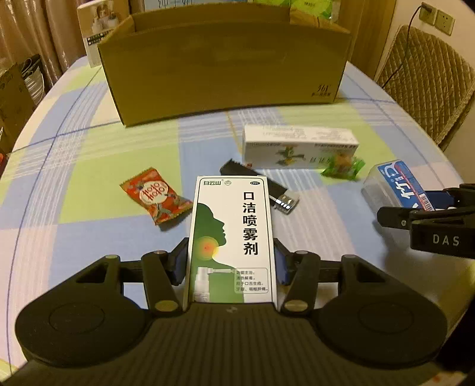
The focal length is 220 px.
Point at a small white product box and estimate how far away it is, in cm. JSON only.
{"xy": [231, 263], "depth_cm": 12.5}
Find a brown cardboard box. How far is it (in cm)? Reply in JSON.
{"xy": [172, 62], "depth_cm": 22.1}
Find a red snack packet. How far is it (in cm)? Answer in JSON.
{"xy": [147, 188], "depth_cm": 19.4}
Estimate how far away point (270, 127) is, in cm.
21.6
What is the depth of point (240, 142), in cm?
26.1
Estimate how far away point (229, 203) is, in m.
0.15
